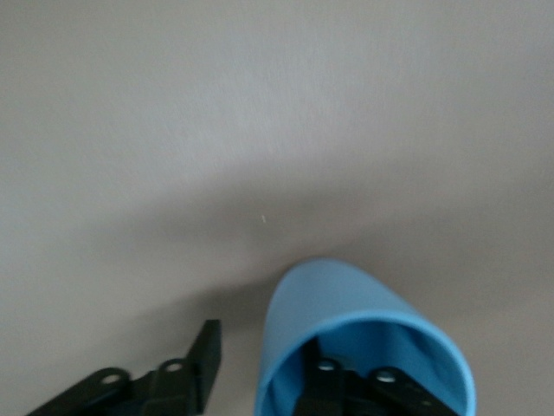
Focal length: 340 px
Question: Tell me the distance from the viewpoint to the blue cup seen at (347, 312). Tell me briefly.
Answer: The blue cup seen at (347, 312) has a depth from the camera of 12.1cm.

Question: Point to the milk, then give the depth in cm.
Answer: I don't see any milk in this image.

